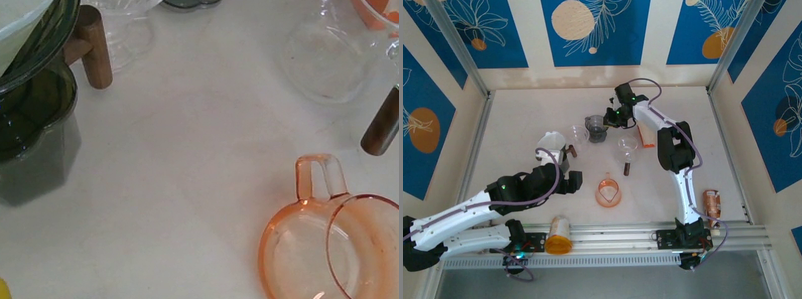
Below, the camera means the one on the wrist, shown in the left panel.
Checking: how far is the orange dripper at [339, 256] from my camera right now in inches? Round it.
13 inches
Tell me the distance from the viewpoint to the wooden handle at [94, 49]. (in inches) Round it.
11 inches
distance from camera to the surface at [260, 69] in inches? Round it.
15 inches
